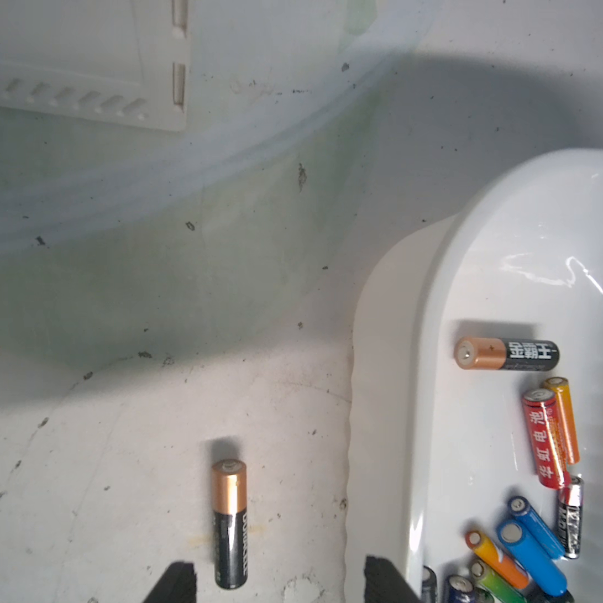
| the black-and-gold battery at (231, 526) forward offset from fingertips along the tool axis | 0.04 m |
| the black-and-gold battery at (231, 526) left-right relation to gripper | Left |
